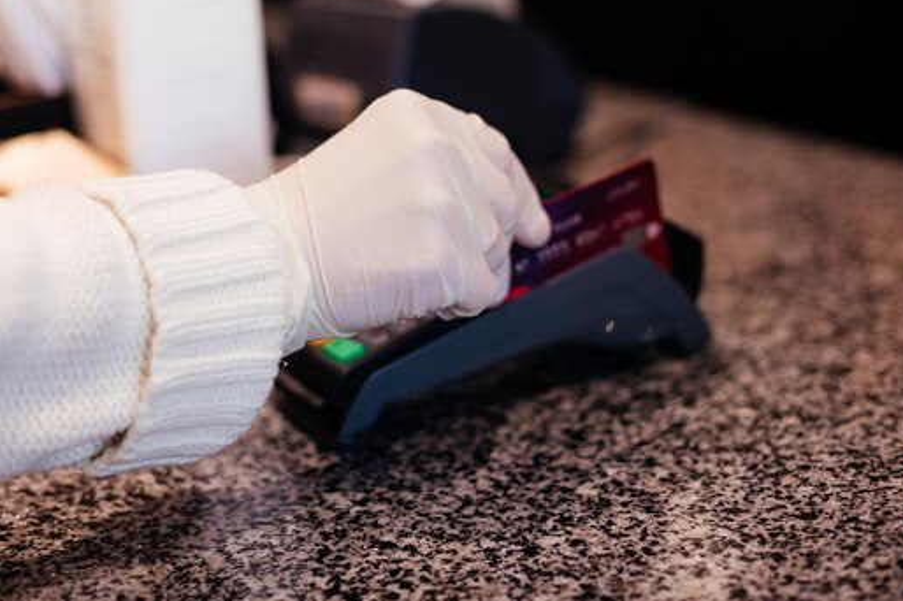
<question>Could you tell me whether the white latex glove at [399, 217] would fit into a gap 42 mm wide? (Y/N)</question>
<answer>N</answer>
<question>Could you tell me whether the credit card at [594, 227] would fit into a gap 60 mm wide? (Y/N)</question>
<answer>N</answer>
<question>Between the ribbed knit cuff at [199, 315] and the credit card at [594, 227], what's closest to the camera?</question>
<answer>The ribbed knit cuff</answer>
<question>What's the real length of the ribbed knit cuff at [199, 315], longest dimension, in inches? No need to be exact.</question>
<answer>4 in</answer>
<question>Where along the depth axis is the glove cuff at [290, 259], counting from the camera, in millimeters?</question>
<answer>677 mm</answer>
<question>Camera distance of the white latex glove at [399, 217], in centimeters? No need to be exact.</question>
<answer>67 cm</answer>
